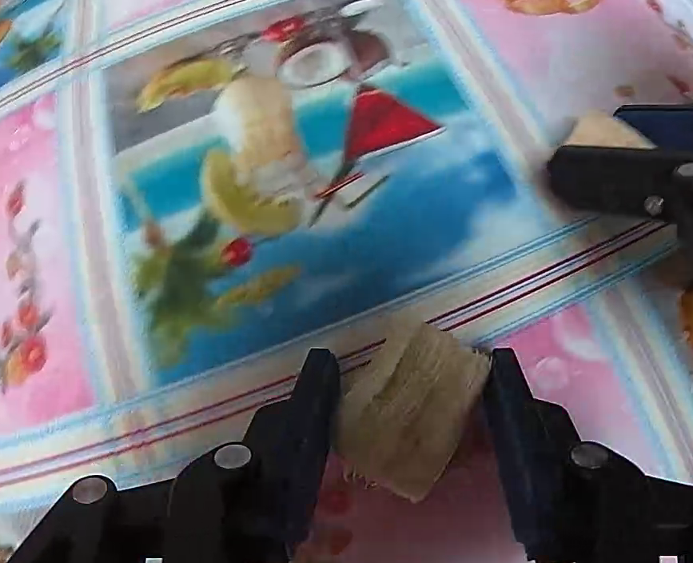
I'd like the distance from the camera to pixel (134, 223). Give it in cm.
About 14.7 cm.
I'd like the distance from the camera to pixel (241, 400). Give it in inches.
About 5.1 in.
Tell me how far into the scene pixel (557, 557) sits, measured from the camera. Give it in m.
About 0.065 m.
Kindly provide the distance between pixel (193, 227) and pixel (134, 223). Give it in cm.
About 2.1 cm.
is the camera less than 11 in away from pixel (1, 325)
Yes.
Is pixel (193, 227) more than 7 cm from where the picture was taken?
Yes.
